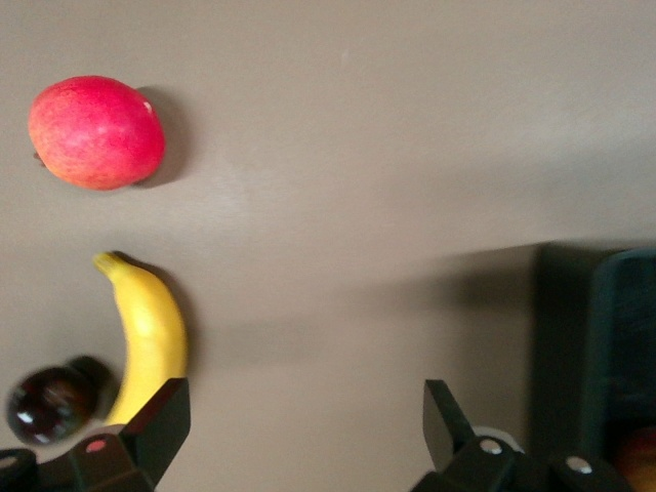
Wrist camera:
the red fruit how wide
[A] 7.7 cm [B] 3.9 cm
A
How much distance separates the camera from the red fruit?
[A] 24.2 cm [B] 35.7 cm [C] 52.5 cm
A
